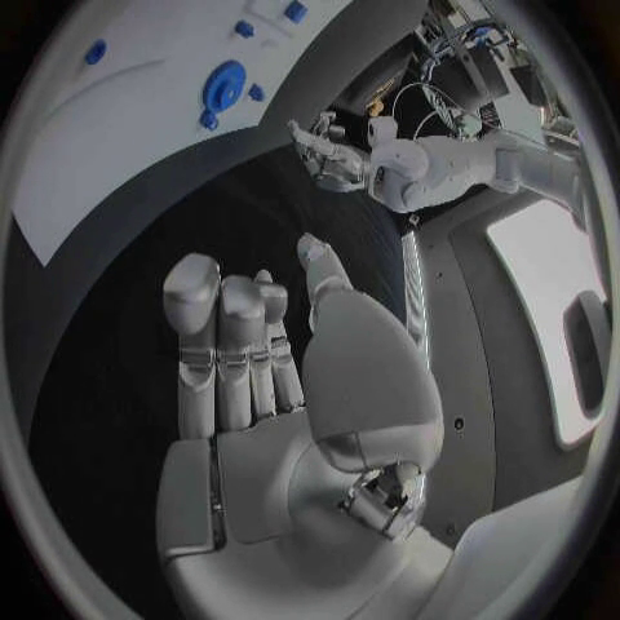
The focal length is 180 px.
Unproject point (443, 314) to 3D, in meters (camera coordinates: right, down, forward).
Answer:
(1.382, 0.037, 1.425)

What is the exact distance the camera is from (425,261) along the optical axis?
194.5cm

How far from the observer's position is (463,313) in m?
1.24

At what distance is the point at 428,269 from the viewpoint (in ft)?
6.06

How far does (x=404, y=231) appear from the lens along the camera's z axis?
8.351 feet

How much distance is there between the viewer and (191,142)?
0.17 m

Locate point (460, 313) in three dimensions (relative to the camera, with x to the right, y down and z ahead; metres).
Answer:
(1.470, 0.026, 1.270)

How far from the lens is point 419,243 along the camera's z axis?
221.2cm

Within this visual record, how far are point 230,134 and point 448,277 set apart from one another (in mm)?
2166

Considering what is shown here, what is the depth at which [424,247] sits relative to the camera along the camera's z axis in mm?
2077

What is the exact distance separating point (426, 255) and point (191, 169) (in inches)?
100.78

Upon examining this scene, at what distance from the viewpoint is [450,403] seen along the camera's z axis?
1.04m

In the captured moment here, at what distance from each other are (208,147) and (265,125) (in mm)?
170

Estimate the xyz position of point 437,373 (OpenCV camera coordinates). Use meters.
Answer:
(1.156, 0.451, 1.237)

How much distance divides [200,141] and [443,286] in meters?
2.17

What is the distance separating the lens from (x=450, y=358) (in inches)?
46.97

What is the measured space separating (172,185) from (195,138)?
78 millimetres

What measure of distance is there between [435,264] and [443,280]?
29.0 centimetres
